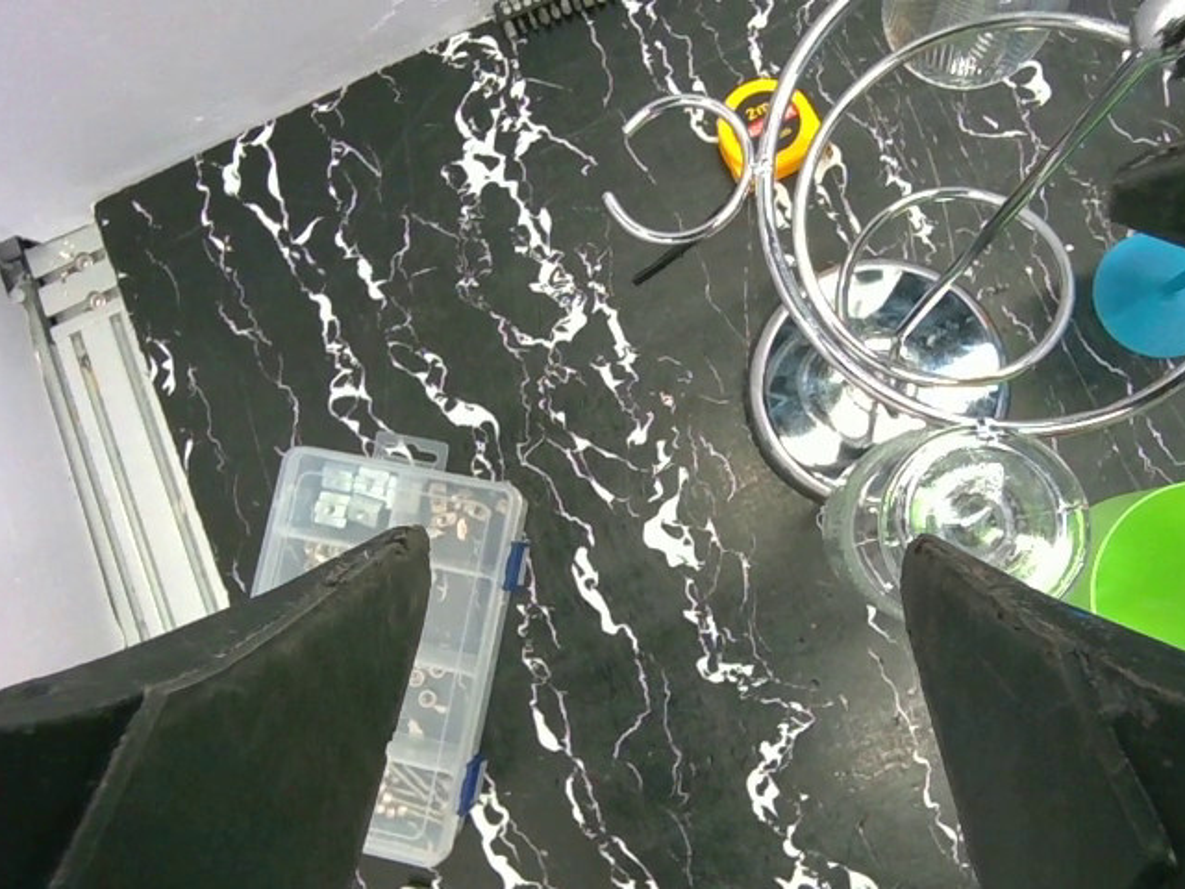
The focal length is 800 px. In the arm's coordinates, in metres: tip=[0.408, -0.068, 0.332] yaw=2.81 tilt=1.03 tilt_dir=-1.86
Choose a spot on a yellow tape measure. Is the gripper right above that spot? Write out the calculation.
Yellow tape measure: pixel (739, 97)
Going straight down, the gripper lands at: (700, 564)
Gap right in the image ≈ 0.023 m
Gap up in the image ≈ 0.270 m
Image right, in the arm's axes = (cos(yaw), sin(yaw)) = (cos(2.81), sin(2.81)) = (-0.946, 0.326)
Image up, in the arm's axes = (-sin(yaw), cos(yaw)) = (-0.326, -0.946)
Move = gap right × image right + gap up × image up = 0.023 × (-0.946, 0.326) + 0.270 × (-0.326, -0.946) = (-0.110, -0.248) m
New position = tip + move = (0.408, -0.068) + (-0.110, -0.248) = (0.298, -0.316) m
Distance to move = √((-0.110)² + (-0.248)²) = 0.271 m
Lined up (within 0.02 m)? 0.271 ≥ 0.02, so no
